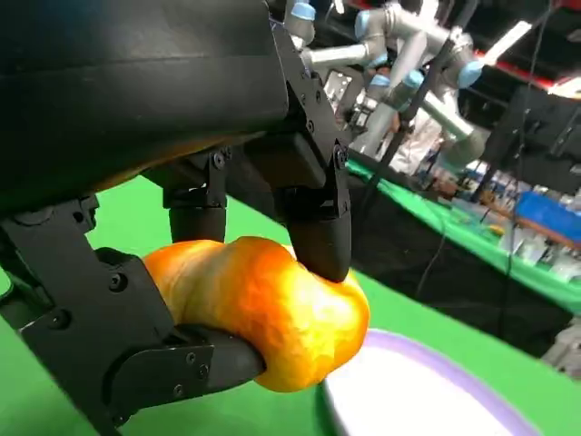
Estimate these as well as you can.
**What's the depth to point (464,273)? Tell me briefly.**
Roughly 93.0 cm from the viewpoint.

**Depth reading at point (387,123)? Tell me briefly.**
Roughly 177.6 cm from the viewpoint.

**Quick check: how far is point (269,412) from point (464,273)? Tell me briefly.**
About 84.6 cm.

**Now find how far point (387,123) is from point (378,143). Tell me briefly.**
I get 11.1 cm.

**distance camera point (378,143)
Tell me briefly.**
Approximately 183.5 cm.

**Can you tell how much farther the camera is from point (516,390) than from point (269,412)? Tell me briefly.**
by 18.0 cm

